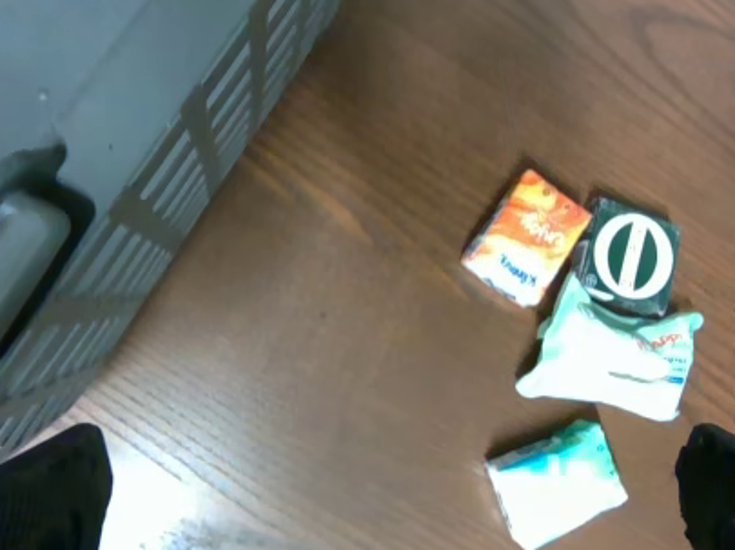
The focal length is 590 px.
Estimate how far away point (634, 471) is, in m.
0.394
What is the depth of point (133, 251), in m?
0.218
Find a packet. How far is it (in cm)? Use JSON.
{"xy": [616, 358], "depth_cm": 36.5}
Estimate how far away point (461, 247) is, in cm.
39.4
